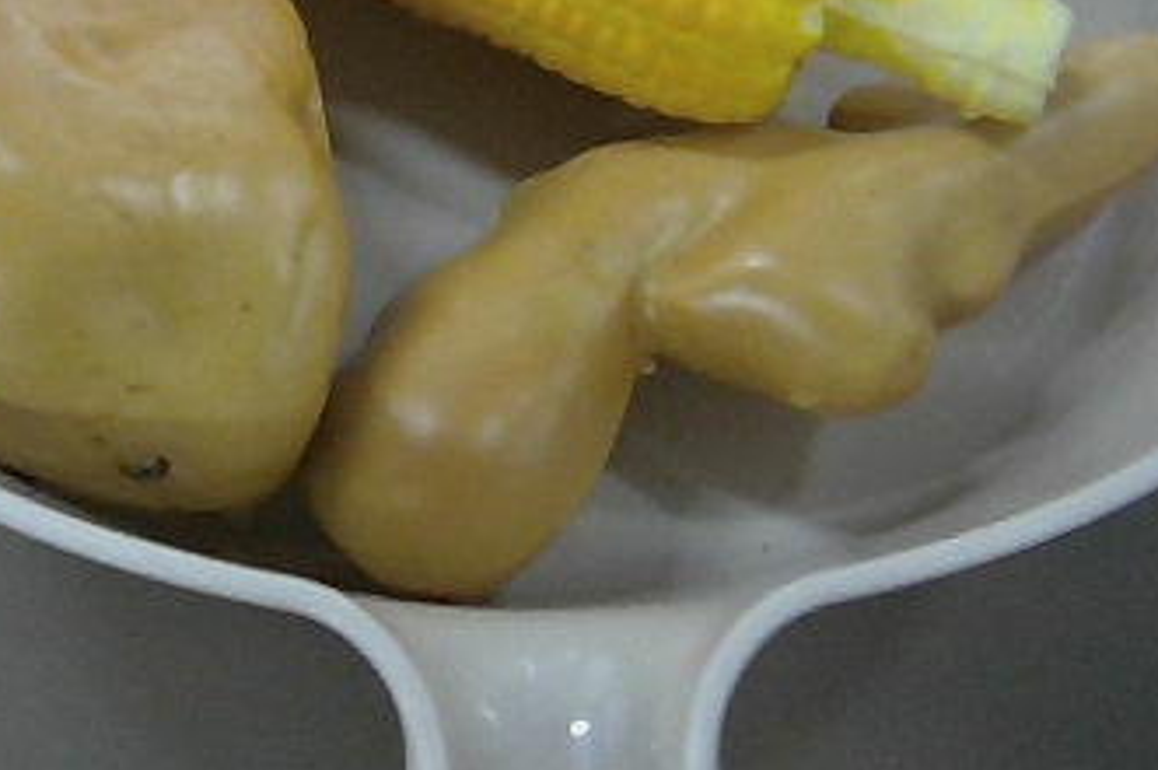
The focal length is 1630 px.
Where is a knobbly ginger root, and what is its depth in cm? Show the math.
Location: (785, 260)
Edges: (679, 136), (807, 409)
Span in the image = √((807 - 679)² + (409 - 136)²) = 302 px
True span ≈ 3.9 cm
Distance from the camera = focal length × true span / span in the image = 1630 × 3.9 / 302 = 21.0 cm
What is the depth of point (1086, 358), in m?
0.23
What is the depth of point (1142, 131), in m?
0.22
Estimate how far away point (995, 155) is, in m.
0.21
